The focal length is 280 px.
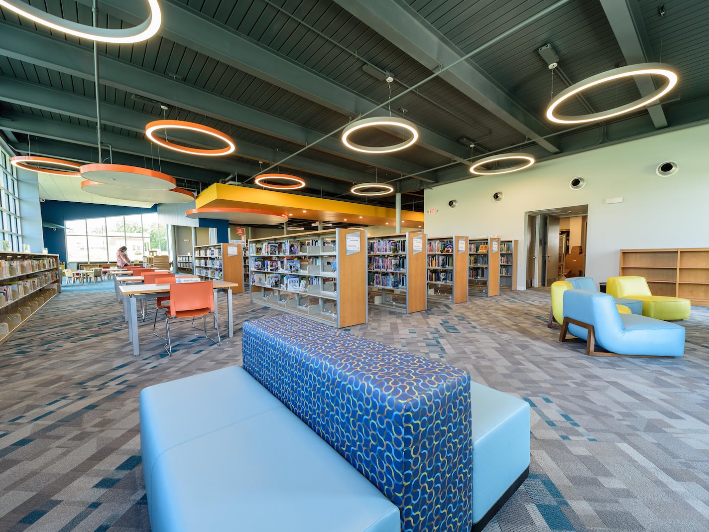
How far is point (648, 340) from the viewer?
3217 millimetres

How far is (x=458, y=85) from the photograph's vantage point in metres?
5.16

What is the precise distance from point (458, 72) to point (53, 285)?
14.3m

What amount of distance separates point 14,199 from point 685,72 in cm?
1802

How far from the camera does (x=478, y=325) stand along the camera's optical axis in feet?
16.4

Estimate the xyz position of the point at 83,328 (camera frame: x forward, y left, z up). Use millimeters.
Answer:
(5255, 4966, -1137)

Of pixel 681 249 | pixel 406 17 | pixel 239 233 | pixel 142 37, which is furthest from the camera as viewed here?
pixel 239 233

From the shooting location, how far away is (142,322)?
589 centimetres

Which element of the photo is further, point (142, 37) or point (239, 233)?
point (239, 233)

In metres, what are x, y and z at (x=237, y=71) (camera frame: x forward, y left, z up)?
(5.36, 2.22, 3.70)

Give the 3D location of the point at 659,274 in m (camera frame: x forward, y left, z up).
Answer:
(7.01, -7.94, -0.21)

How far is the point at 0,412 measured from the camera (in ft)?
8.06

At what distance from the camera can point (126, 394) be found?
273cm

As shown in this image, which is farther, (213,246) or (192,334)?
(213,246)

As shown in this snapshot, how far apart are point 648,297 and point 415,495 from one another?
666 cm

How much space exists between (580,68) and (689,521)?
7.01 meters

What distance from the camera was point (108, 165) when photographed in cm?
501

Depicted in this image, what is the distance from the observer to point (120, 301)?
792cm

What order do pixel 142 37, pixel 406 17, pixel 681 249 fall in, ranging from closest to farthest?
pixel 142 37, pixel 406 17, pixel 681 249

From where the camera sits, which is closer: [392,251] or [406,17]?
[406,17]

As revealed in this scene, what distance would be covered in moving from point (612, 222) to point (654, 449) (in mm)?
8322

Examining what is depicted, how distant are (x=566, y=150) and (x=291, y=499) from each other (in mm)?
10730

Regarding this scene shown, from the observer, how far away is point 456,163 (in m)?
10.2
